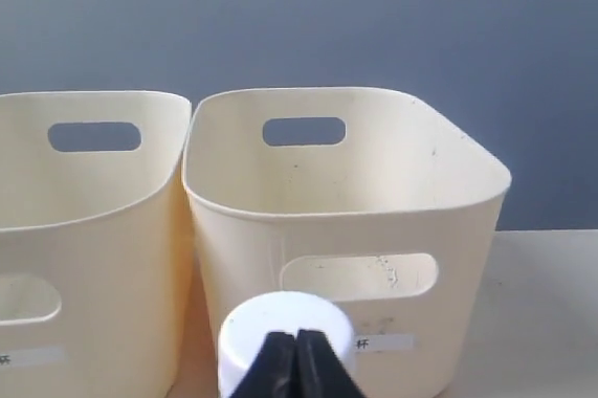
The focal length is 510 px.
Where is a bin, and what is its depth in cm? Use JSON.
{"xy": [374, 220], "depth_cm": 23.6}
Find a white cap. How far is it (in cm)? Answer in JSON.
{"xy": [278, 311], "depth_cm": 15.4}
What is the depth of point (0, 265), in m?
0.226
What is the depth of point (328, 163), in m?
0.478
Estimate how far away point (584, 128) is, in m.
0.766
